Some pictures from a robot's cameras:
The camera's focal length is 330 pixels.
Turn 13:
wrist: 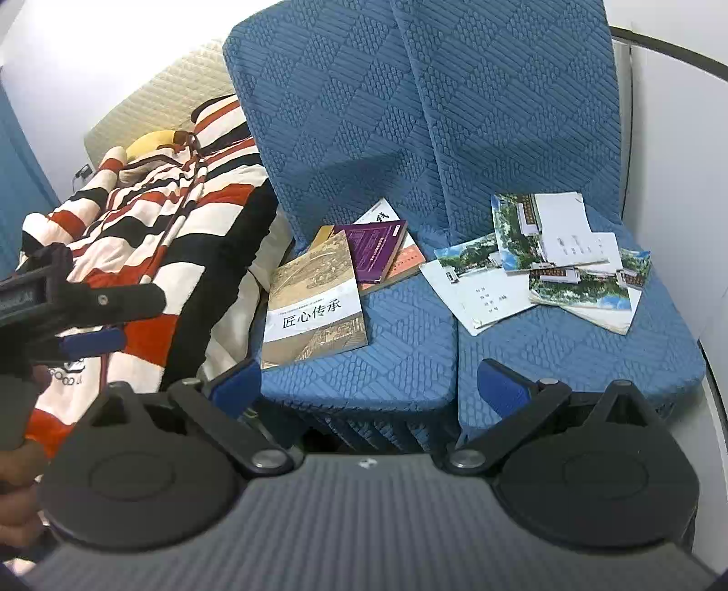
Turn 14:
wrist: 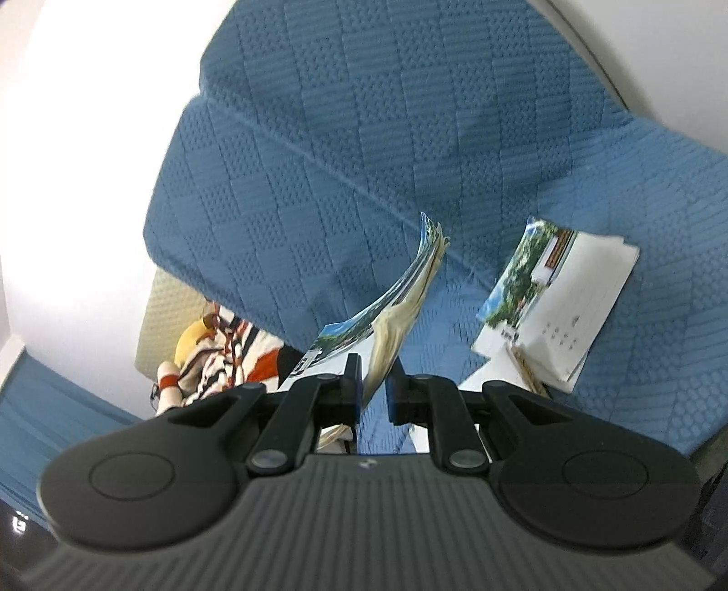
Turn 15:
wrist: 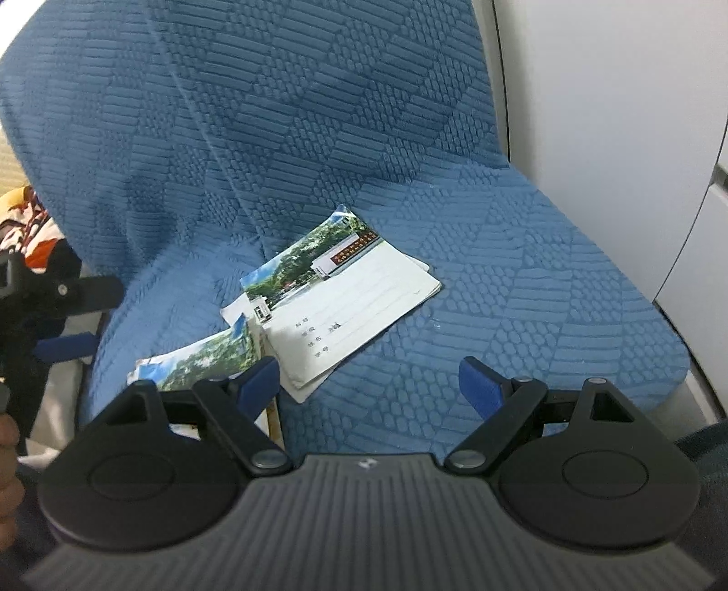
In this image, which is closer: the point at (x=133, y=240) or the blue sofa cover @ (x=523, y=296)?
The blue sofa cover @ (x=523, y=296)
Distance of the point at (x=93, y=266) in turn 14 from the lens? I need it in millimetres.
Around 1517 mm
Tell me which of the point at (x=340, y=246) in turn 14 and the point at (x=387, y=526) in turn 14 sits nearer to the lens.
The point at (x=387, y=526) in turn 14
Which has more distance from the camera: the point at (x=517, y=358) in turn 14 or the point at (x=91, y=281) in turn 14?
The point at (x=91, y=281) in turn 14
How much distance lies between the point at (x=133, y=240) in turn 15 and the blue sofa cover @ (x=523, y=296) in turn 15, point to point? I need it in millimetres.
Around 546 mm
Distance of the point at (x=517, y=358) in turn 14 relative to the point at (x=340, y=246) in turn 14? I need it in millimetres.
Around 297 mm
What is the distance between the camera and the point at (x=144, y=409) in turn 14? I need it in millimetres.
Around 2251 mm
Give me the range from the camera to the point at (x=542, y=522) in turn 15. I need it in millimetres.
Around 38 mm
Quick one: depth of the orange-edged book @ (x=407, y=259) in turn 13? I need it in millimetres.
Around 579 mm
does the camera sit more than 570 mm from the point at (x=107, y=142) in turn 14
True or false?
True
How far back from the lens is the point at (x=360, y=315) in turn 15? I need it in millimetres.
Around 322 mm
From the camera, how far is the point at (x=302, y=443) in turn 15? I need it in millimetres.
Around 258 mm
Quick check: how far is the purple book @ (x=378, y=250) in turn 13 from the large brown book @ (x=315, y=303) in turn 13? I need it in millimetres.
Around 144 mm
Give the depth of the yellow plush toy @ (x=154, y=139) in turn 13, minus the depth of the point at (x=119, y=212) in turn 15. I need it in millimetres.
902 mm
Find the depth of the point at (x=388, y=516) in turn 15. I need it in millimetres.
Around 43 mm
